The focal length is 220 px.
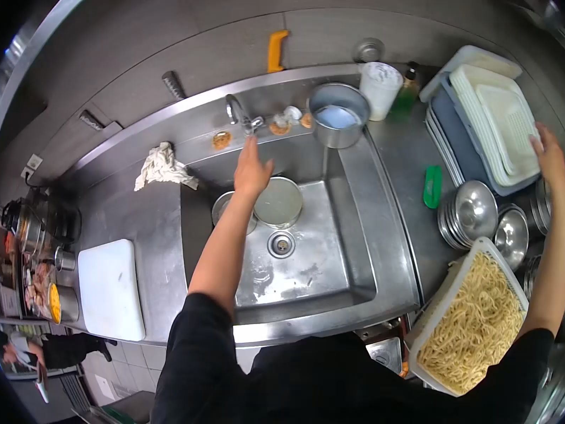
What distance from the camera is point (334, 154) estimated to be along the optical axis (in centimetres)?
71.8

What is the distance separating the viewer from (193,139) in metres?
0.743

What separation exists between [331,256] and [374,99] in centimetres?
63.6

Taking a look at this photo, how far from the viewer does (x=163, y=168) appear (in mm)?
669

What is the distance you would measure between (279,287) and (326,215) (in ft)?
1.229

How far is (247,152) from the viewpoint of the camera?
0.501 meters

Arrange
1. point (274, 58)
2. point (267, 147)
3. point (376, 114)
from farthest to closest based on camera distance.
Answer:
1. point (267, 147)
2. point (376, 114)
3. point (274, 58)

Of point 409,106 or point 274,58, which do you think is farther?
point 409,106

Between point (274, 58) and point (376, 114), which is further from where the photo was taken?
point (376, 114)

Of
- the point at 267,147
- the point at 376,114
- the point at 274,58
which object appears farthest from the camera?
the point at 267,147

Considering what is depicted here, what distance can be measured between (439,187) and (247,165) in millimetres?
517

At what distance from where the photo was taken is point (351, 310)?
0.491 meters

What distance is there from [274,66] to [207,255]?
51.1 cm

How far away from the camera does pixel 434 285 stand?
463mm

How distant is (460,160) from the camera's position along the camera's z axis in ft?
1.460

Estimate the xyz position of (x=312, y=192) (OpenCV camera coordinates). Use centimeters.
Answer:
(14.3, -9.4, 101.3)

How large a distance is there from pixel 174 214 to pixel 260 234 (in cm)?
43.5

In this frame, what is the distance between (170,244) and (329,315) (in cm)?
50.9

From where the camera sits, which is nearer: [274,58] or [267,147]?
[274,58]

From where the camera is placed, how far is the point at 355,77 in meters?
0.546

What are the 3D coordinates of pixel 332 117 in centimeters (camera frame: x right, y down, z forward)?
(15.2, -29.5, 61.6)

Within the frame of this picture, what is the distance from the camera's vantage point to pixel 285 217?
2.835 feet

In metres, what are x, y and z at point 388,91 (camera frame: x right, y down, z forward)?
(0.301, -0.355, 0.504)
